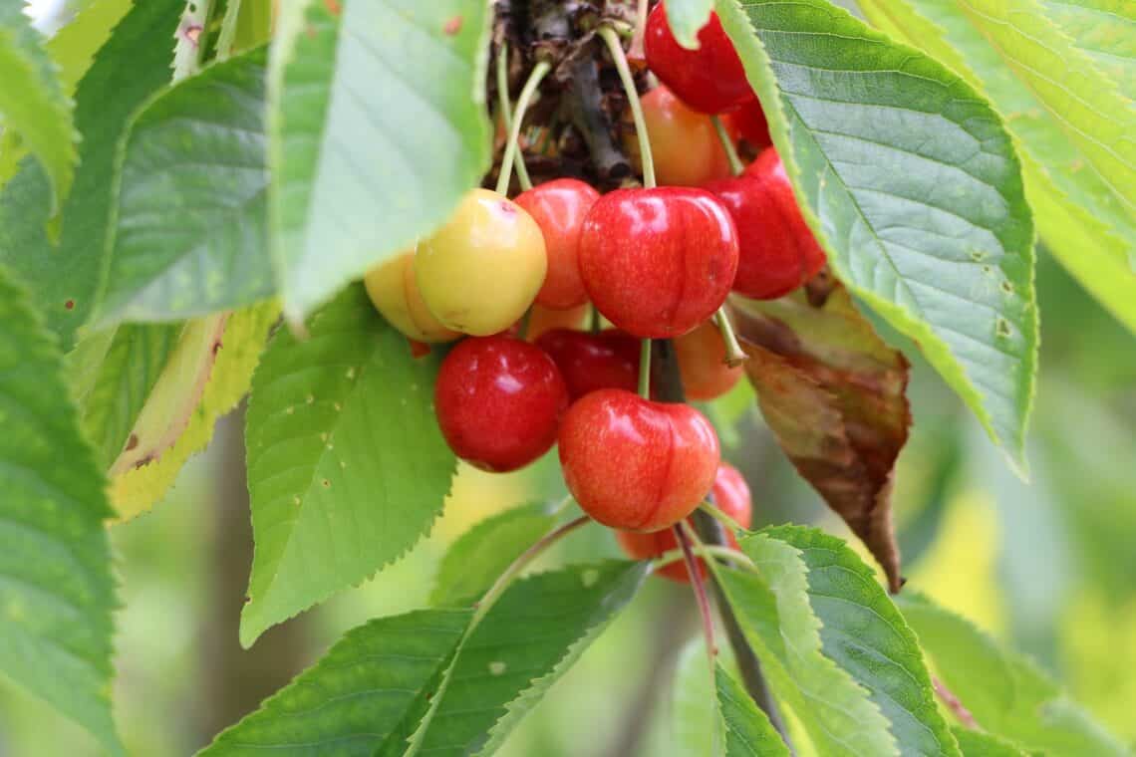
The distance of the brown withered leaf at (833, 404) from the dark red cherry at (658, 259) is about 54mm.
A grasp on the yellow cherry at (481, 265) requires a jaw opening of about 18mm.
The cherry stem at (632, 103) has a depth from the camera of 262mm.
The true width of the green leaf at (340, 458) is 31mm.
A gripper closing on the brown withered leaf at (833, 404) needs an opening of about 23mm.
